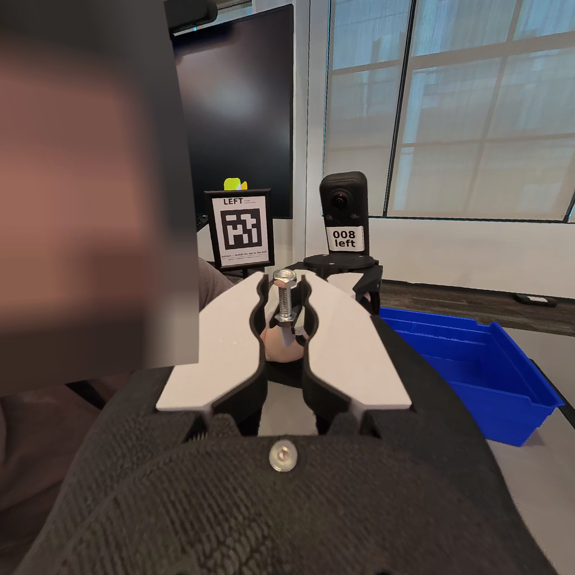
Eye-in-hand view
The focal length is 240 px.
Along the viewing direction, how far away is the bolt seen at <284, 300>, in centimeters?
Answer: 14.9cm
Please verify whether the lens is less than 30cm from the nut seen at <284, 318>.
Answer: Yes
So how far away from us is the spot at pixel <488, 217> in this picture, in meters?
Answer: 2.389m
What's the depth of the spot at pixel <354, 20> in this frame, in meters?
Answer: 2.202m
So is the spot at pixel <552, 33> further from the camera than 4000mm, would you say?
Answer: No
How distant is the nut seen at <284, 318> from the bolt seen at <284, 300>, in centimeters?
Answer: 1.3cm
